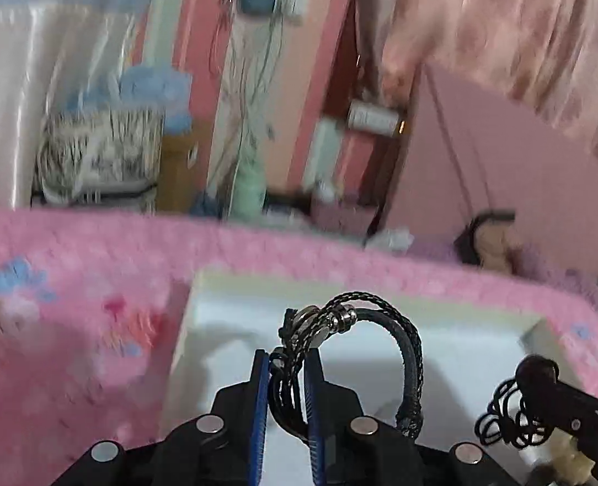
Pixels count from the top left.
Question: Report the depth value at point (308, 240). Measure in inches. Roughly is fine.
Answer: Approx. 13 inches.

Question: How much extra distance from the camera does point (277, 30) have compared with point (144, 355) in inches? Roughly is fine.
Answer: Approx. 24 inches.

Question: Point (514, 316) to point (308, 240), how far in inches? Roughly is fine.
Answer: Approx. 9 inches.

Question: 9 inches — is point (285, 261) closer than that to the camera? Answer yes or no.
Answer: No.

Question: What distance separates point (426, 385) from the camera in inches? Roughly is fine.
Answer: Approx. 9 inches.

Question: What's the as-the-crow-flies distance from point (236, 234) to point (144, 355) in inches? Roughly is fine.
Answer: Approx. 6 inches.

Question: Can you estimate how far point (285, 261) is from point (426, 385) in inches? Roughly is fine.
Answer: Approx. 6 inches.

